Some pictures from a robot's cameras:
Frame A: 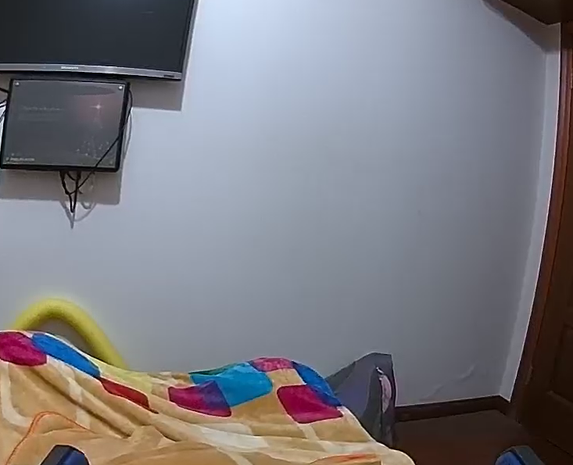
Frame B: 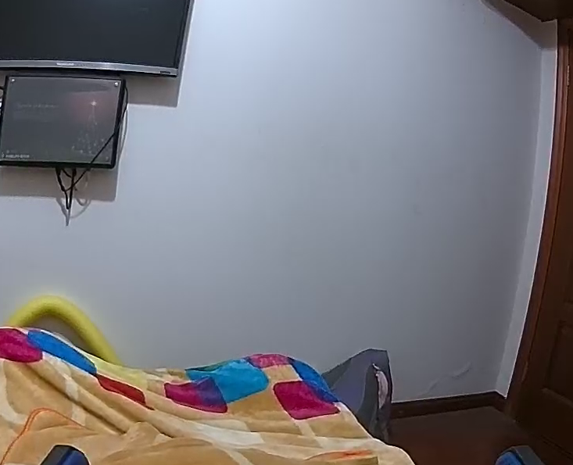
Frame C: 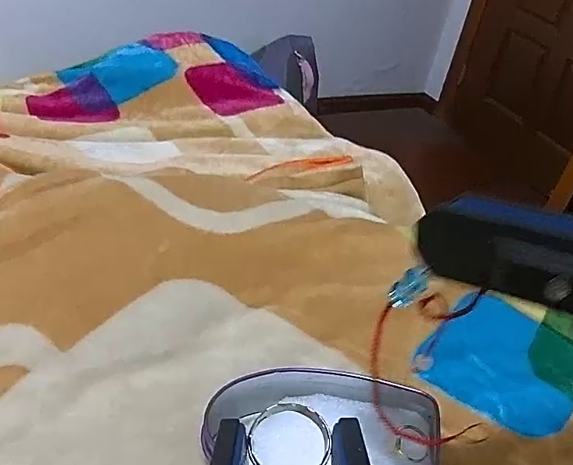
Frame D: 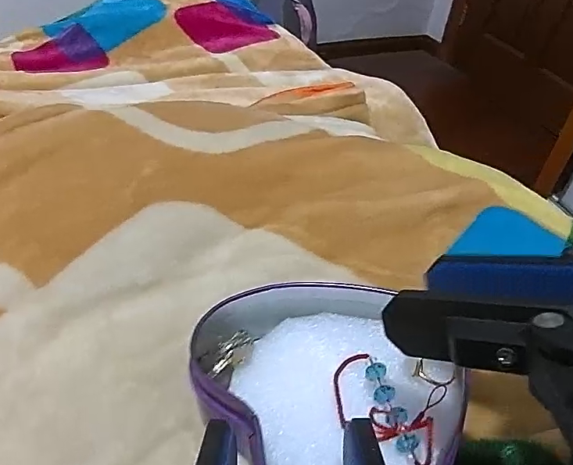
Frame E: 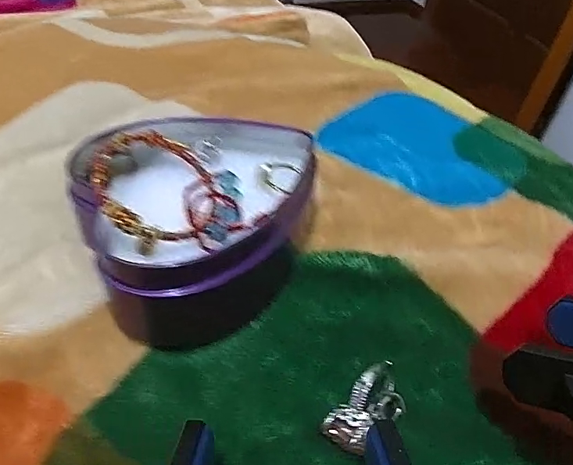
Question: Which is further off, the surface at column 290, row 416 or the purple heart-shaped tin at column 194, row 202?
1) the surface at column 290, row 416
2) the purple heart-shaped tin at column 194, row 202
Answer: 2

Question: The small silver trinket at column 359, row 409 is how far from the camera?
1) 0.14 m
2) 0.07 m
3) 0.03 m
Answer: 1

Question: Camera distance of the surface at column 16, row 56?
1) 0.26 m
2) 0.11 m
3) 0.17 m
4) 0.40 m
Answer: 1

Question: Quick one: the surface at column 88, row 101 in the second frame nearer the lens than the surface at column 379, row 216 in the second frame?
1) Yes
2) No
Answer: 1

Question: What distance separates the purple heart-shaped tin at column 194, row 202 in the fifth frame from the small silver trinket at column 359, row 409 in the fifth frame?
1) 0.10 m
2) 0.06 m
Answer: 1

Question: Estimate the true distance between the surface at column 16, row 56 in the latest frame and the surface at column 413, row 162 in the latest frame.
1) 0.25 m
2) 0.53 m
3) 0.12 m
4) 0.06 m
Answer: 1

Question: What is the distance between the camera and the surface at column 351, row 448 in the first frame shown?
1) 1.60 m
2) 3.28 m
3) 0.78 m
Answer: 3

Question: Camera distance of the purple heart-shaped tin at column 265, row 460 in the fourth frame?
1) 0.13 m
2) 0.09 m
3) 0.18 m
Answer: 1

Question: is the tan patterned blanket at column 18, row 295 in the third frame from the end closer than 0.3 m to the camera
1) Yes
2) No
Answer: 1

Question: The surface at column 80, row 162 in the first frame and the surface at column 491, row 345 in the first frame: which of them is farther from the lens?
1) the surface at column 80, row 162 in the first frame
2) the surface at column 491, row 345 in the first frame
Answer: 2

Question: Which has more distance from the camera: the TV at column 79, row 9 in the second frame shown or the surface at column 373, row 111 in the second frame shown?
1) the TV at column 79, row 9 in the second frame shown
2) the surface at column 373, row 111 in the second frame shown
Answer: 2

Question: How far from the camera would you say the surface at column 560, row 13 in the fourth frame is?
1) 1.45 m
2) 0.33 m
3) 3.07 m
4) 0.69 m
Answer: 1

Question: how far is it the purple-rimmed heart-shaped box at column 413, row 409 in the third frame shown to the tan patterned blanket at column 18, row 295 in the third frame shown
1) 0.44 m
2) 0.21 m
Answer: 2

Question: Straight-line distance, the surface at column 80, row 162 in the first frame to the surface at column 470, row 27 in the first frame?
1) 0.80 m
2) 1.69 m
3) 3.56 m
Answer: 2

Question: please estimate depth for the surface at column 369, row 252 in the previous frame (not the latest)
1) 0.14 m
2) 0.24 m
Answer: 2

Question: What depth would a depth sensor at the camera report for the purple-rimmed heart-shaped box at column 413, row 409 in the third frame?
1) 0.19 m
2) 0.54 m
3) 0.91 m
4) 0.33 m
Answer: 1

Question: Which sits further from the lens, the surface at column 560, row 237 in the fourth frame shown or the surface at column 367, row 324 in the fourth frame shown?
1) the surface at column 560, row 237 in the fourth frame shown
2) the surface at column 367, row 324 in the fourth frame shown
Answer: 1

